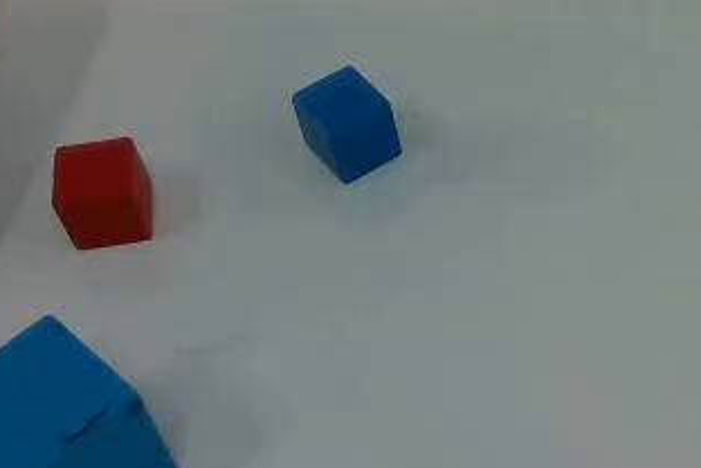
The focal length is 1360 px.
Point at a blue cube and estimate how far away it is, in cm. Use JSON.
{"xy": [349, 120], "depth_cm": 52.7}
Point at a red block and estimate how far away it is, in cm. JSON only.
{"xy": [97, 176], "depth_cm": 51.3}
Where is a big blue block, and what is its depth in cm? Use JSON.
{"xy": [52, 439], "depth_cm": 41.0}
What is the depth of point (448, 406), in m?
0.469
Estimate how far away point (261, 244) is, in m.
0.524
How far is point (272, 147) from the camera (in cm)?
55.8
